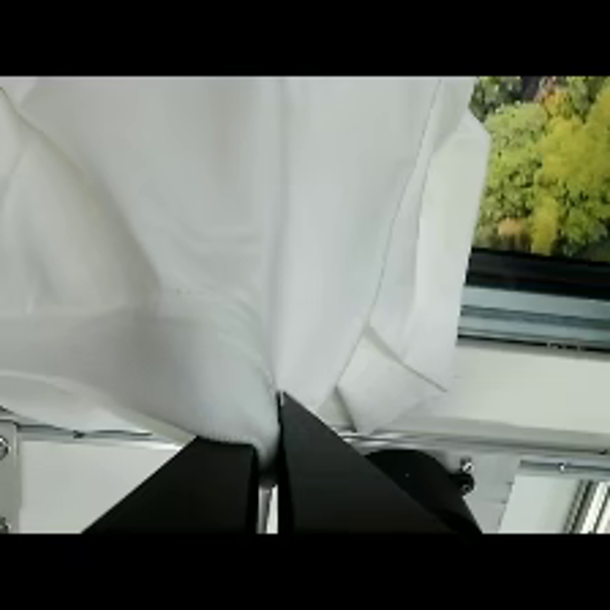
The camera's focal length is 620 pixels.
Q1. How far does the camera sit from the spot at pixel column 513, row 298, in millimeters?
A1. 453 millimeters

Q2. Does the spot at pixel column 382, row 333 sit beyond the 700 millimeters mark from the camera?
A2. No

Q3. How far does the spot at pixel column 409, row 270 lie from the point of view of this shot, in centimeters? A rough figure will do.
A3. 43 centimeters

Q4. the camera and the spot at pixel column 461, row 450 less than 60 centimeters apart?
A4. Yes

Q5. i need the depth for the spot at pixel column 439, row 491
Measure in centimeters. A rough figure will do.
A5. 43 centimeters

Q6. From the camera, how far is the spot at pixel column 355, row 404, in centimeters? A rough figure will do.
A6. 46 centimeters

